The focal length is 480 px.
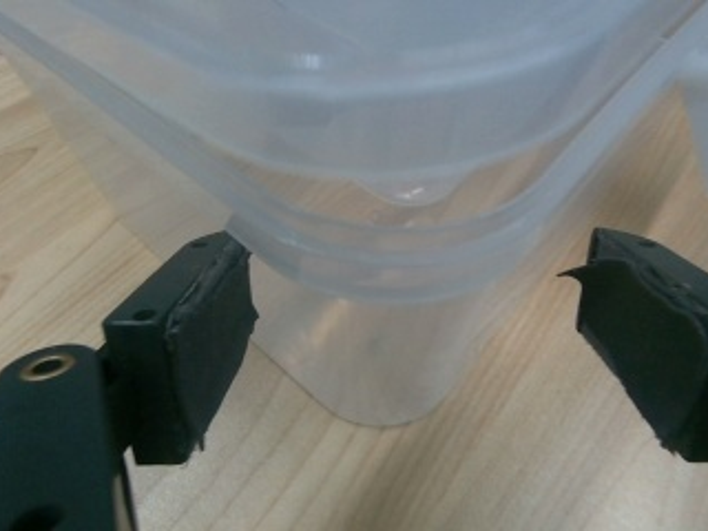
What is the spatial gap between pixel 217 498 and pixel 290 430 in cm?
2.9

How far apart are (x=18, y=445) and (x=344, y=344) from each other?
121mm

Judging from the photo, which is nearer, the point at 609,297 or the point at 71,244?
the point at 609,297

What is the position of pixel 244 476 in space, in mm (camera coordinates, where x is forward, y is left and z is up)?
(151, 34, -66)

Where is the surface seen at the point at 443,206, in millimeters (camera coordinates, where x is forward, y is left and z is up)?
(214, -40, 26)

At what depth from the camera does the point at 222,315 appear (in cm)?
8.8

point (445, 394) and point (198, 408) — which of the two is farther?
point (445, 394)

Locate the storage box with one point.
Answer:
(379, 253)

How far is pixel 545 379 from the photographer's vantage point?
0.544 ft

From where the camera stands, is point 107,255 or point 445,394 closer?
point 445,394

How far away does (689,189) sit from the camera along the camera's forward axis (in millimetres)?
217

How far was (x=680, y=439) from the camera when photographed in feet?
0.247

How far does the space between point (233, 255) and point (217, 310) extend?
0.014m

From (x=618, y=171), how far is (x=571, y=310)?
0.088 meters

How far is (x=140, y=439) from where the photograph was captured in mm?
77

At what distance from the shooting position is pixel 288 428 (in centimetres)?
15.9

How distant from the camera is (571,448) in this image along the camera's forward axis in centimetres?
15.2

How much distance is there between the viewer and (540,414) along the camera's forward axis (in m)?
0.159
